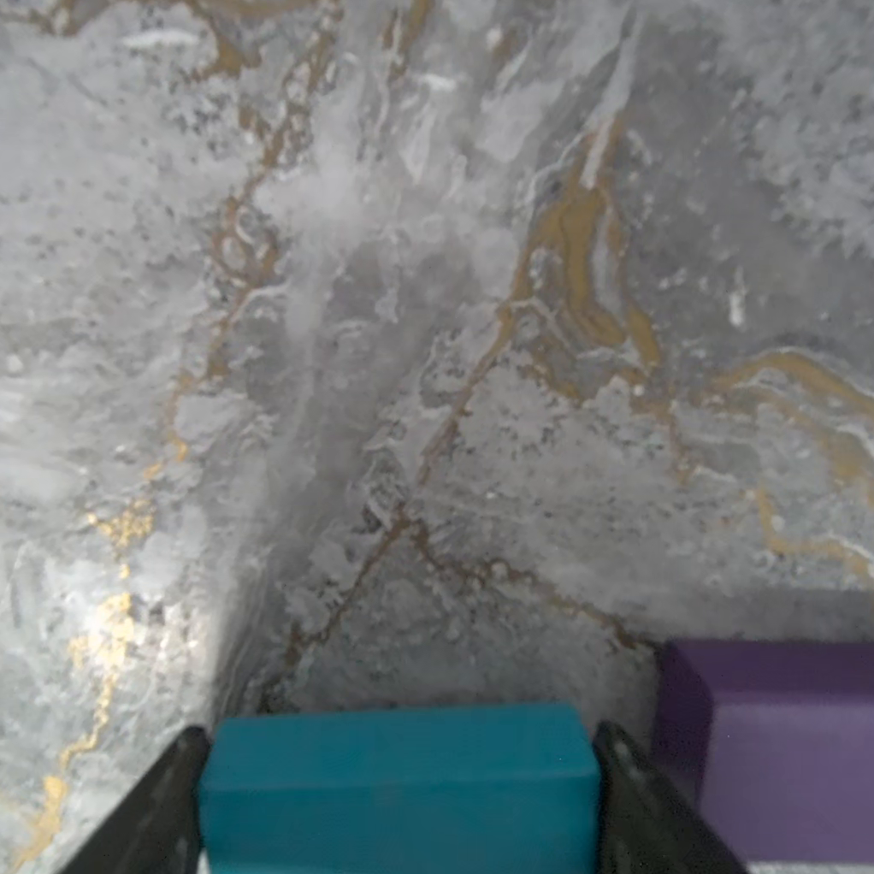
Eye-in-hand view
| the small purple block at pixel x=838, y=752 vertical displacement from end effector boresight, wrist camera | Up: 0.005 meters. |
| the flat-lying teal block at pixel x=382, y=823 fingertip range | 0.013 meters. |
| the small purple block at pixel x=838, y=752 side relative to gripper (left/right) | Right. |
